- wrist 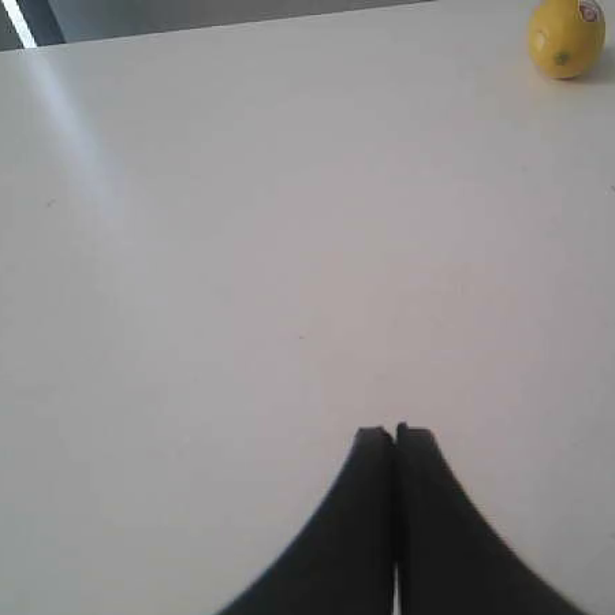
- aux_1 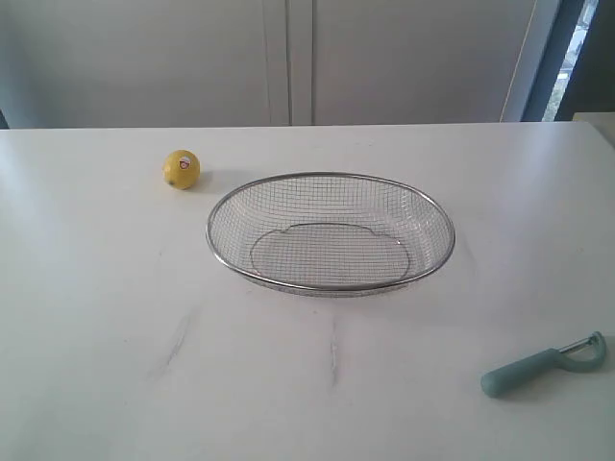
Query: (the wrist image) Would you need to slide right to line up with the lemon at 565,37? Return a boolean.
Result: true
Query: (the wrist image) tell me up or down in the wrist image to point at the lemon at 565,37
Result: Up, as the camera sees it.
